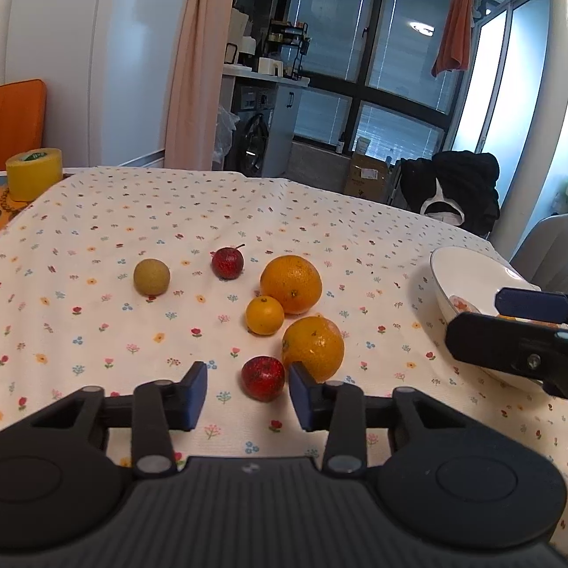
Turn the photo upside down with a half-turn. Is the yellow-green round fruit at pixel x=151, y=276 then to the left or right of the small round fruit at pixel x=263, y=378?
right
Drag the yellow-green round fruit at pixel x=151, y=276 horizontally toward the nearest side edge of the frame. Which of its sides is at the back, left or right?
right
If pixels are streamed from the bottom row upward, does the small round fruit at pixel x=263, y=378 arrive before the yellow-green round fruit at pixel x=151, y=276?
yes
